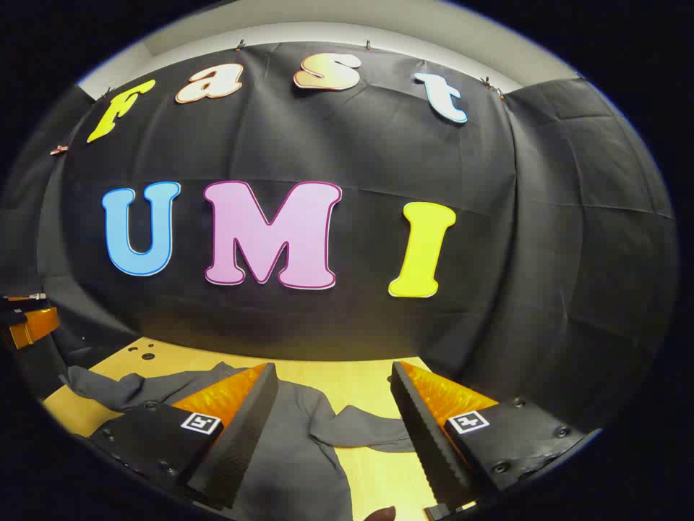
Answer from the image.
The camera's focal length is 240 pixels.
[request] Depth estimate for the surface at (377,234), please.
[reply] about 0.601 metres
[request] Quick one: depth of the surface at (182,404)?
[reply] about 0.068 metres
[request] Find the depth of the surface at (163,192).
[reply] about 0.461 metres
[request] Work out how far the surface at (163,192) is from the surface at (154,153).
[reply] about 0.159 metres
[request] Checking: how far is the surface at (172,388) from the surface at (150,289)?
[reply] about 0.337 metres
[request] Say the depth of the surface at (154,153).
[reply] about 0.424 metres
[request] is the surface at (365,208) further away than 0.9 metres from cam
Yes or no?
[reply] no
